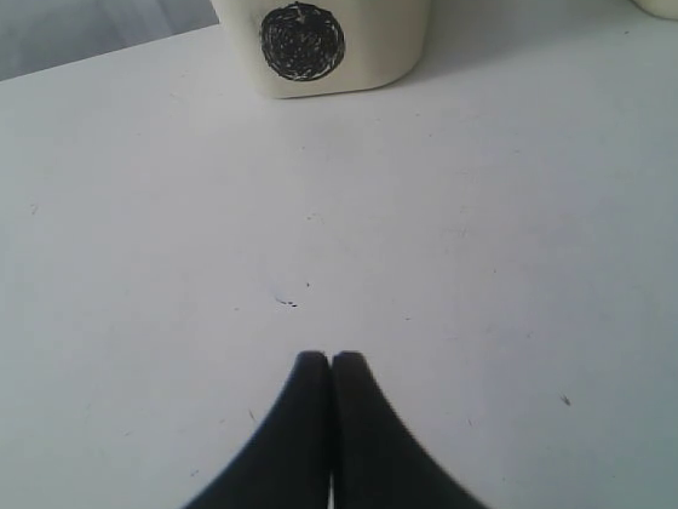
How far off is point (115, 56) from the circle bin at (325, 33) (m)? About 0.337 m apart.
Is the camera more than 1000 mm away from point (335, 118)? no
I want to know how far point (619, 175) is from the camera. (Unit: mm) I'd say 346 mm.
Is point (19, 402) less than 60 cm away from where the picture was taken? yes
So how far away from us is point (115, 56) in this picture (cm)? About 66.9 cm.
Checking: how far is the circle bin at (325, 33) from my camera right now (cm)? About 44.4 cm from the camera.
